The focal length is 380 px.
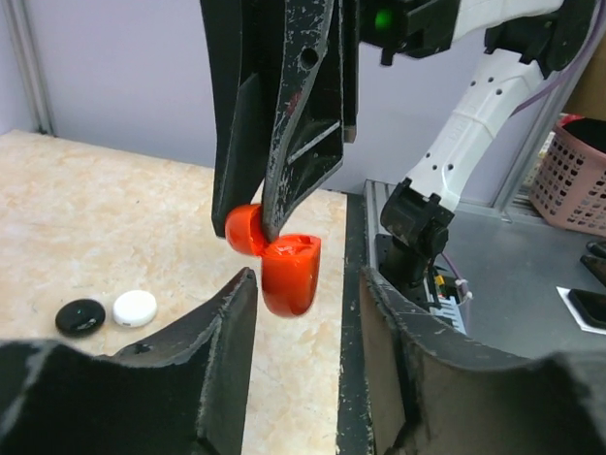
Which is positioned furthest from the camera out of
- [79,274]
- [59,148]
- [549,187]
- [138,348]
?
[549,187]

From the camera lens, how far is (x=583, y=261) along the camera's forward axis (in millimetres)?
691

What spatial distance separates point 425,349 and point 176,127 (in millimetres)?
834

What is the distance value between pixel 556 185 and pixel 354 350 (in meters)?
0.610

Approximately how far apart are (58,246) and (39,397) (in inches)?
22.86

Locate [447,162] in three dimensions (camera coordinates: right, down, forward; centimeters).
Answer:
(18.0, -8.1, 46.9)

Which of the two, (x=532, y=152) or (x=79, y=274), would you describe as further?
(x=532, y=152)

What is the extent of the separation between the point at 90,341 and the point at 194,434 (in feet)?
1.343

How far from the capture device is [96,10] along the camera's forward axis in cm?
70.5

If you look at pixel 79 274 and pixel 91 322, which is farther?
pixel 79 274

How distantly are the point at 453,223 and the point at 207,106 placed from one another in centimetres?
55.2

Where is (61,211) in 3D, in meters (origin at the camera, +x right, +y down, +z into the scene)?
(-0.375, -0.024, 0.587)

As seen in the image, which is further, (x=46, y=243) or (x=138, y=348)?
(x=46, y=243)

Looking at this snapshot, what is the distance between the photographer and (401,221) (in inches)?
19.42

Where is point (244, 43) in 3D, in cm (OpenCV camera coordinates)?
(-2.6, -8.2, 16.9)

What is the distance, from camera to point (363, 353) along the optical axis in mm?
463

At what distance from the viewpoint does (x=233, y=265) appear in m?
0.550

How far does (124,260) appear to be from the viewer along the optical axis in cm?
52.3

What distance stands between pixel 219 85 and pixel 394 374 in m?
0.142

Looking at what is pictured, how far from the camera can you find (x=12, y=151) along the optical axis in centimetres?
71.1

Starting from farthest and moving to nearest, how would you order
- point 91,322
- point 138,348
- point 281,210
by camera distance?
point 91,322 > point 281,210 > point 138,348

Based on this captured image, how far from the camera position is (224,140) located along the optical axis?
0.552 feet

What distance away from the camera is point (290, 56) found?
0.162 meters
